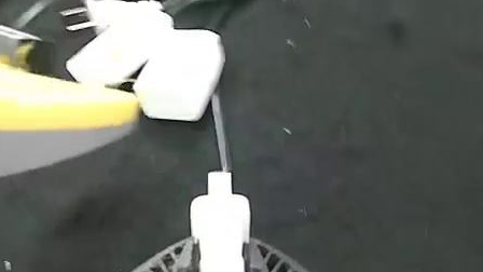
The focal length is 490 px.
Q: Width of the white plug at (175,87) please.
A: Close to 3.5 cm.
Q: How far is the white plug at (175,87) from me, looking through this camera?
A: About 23.1 cm from the camera.
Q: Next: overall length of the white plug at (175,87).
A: Around 5.2 cm, longest side.
